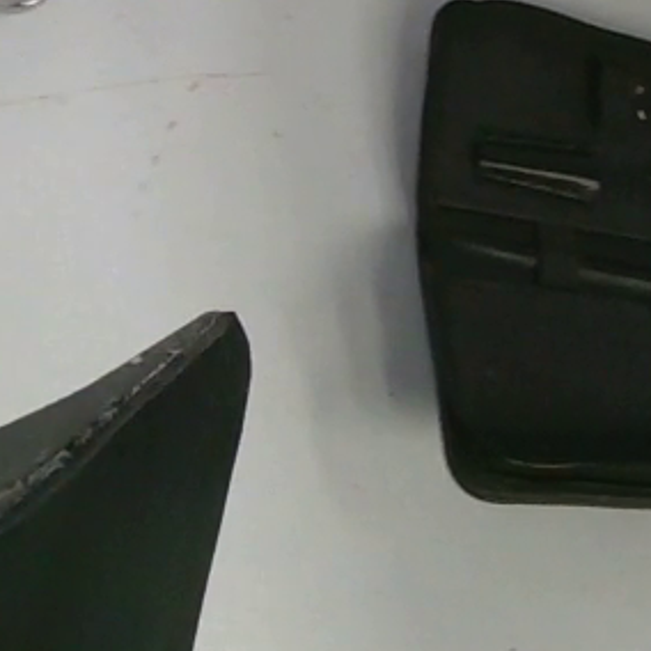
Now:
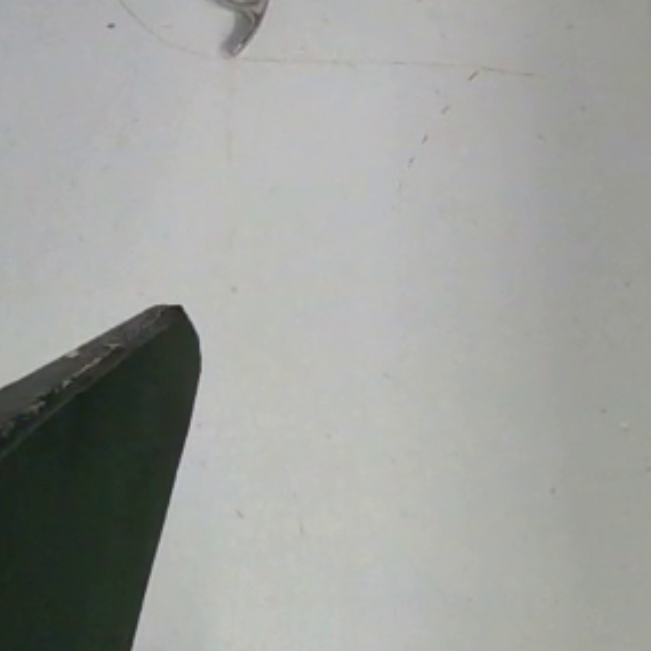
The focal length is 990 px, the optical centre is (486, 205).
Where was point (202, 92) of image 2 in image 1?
out of view
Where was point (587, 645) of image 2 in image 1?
[417, 625]
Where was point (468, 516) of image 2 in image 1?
[273, 532]
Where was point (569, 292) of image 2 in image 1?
[335, 284]
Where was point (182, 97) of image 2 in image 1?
out of view
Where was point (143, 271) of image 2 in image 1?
out of view
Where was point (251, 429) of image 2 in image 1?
hidden
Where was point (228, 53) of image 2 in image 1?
out of view
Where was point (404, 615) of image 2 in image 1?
[225, 648]
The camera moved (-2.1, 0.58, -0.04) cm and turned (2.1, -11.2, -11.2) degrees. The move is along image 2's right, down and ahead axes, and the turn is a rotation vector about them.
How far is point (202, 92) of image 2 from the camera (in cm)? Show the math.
Same point in image 1: out of view, so can't triangulate
Depth ≈ 34.6 cm
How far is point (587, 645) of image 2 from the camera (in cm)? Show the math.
Same point in image 1: (417, 625)
Lens distortion: small
Without the rotation = (417, 625) rotated by (-2.1, 11.2, 11.2) degrees = (525, 664)
Shift in x = 525 − 587 = -62 px
Pixels from centre = 525 − 486 = 39 px
Depth = (focal length × move right − pixels from centre × move ahead) / shift = (990 × (-2.1) − 39 × (-0.04)) / (-62) = (-2079 − (-1.56)) / (-62) = -2077.44 / (-62) = 33.5 cm
